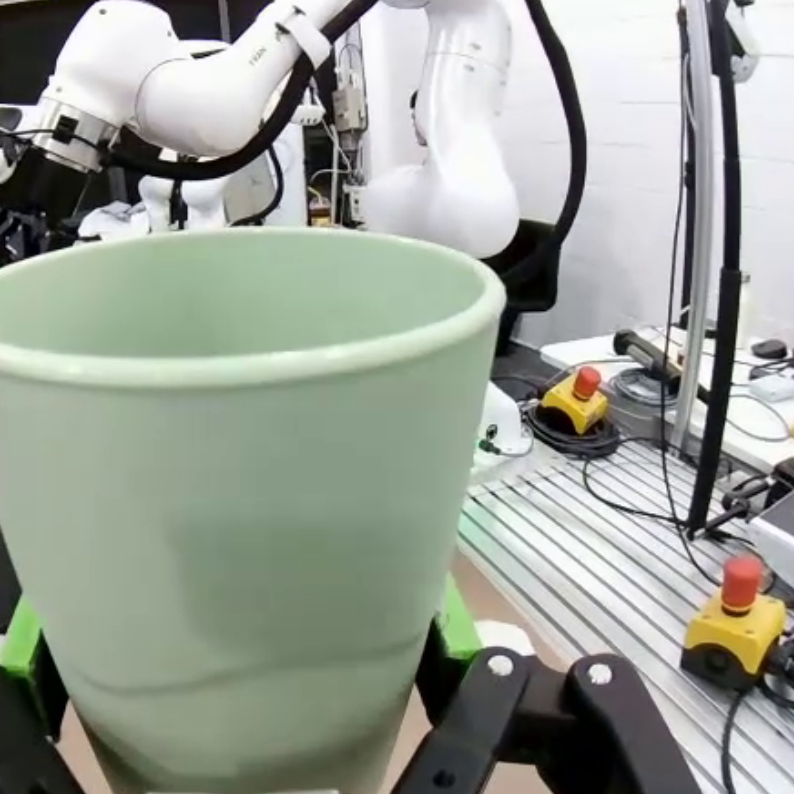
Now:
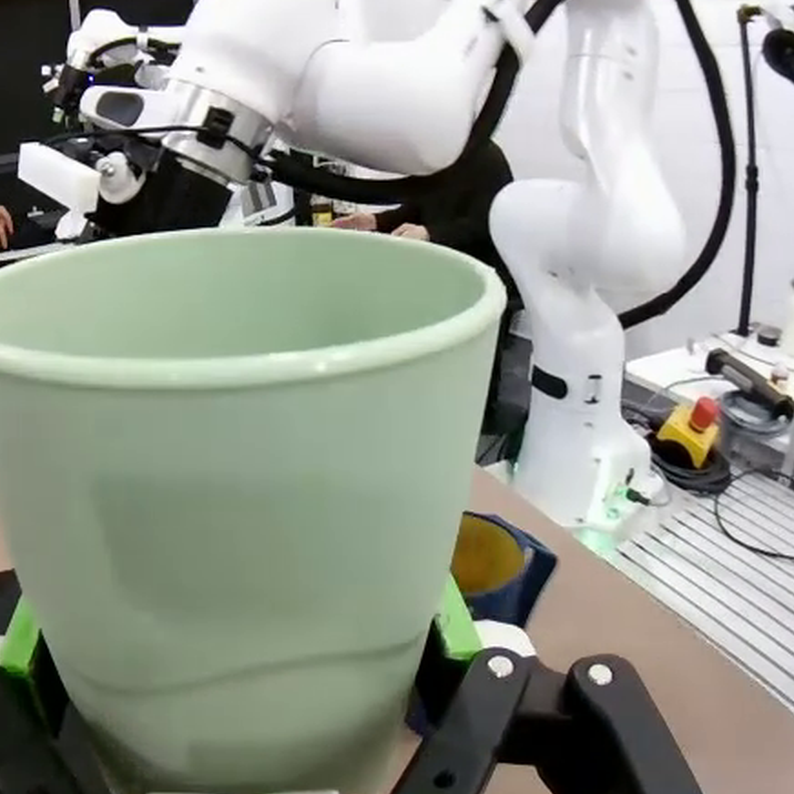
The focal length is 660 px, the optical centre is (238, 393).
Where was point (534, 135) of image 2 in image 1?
[537, 146]
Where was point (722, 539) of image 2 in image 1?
[583, 495]
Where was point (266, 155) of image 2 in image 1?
[110, 148]
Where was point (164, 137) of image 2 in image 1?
[34, 137]
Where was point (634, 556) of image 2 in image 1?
[484, 501]
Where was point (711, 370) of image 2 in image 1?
[618, 350]
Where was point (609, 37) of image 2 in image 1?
[456, 35]
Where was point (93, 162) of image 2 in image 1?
out of view
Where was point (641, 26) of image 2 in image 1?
[491, 22]
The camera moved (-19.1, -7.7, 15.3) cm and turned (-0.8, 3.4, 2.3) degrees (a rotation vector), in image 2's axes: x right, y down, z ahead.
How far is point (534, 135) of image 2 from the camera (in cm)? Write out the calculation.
Same point in image 1: (537, 146)
Lens distortion: too large to triangulate
Estimated depth ≈ 303.5 cm
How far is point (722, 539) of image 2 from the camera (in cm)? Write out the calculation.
Same point in image 1: (583, 495)
Lens distortion: too large to triangulate
Estimated depth ≈ 64.8 cm
